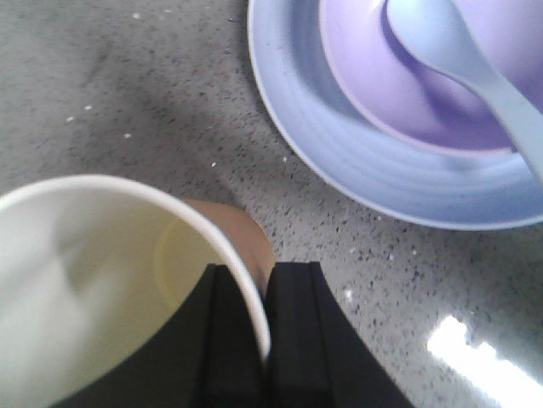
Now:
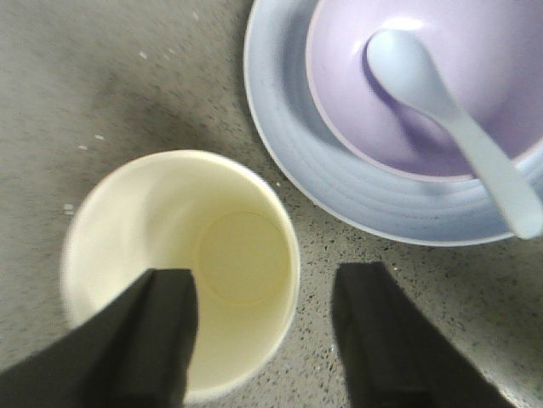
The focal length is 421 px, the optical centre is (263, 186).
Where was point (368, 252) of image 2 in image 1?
[385, 234]
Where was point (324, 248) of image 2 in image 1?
[335, 229]
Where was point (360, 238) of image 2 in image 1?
[375, 218]
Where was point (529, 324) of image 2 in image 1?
out of view
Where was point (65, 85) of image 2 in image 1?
[52, 50]
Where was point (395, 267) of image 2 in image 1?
[414, 250]
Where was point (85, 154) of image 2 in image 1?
[73, 127]
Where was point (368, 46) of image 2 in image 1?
[389, 2]
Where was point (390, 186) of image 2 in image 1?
[410, 161]
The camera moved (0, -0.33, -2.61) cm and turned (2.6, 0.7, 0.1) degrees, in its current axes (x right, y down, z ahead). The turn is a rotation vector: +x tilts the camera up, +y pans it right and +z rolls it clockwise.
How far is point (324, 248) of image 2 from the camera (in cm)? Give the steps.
In image 1: (335, 229)
Lens distortion: small
Corrected for the turn = (335, 229) rotated by (-2.6, -0.7, -0.1) degrees = (330, 248)
Disparity in x = 330 - 324 = 6 px, too small to triangulate
Depth ≈ 27.3 cm
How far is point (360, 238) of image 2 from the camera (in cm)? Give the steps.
In image 1: (375, 218)
Lens distortion: small
Corrected for the turn = (375, 218) rotated by (-2.6, -0.7, -0.1) degrees = (370, 237)
Disparity in x = 370 - 360 = 10 px
Pixels from centre = 370 - 263 = 107 px
Depth = (focal length · move right - pixels from centre · move ahead) / disparity = (421 · 0 - 107 · (-2.61)) / 10 = (0 - (-279.27)) / 10 = 279.27 / 10 = 27.9 cm
